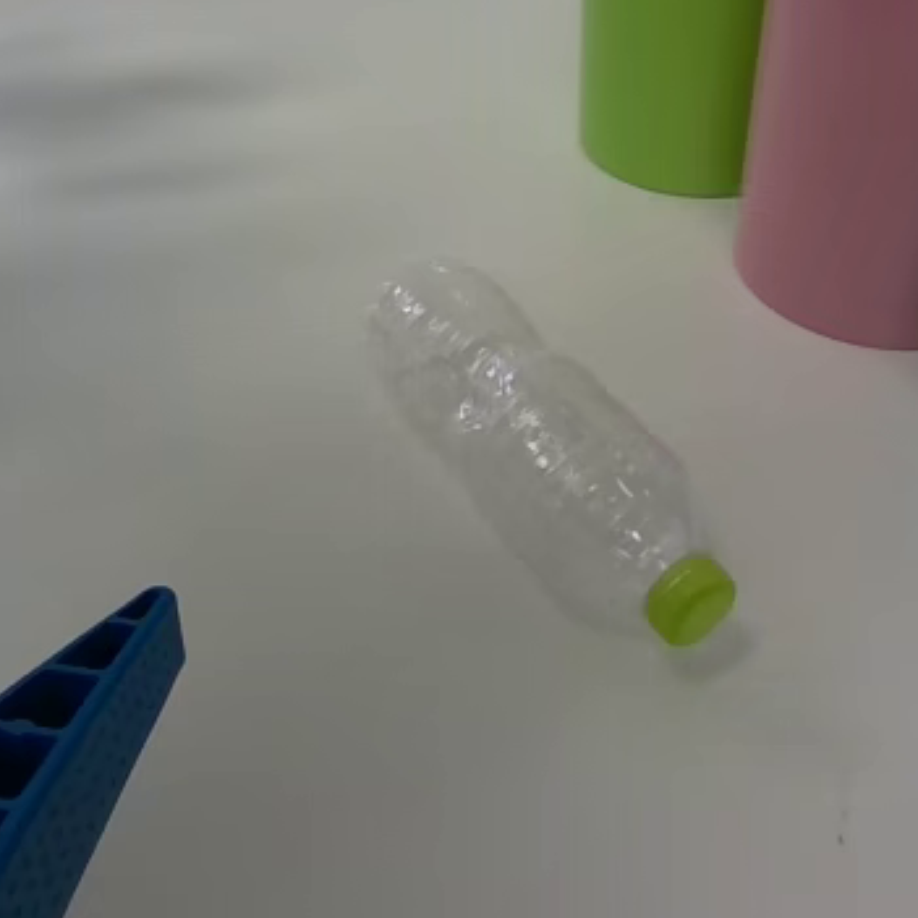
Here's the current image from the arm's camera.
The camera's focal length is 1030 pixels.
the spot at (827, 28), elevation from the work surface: 15.5 cm
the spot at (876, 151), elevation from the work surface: 10.7 cm
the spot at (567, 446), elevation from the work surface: 5.1 cm
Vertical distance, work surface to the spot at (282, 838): 0.0 cm
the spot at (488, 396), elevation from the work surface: 4.1 cm
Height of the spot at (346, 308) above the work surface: 0.0 cm
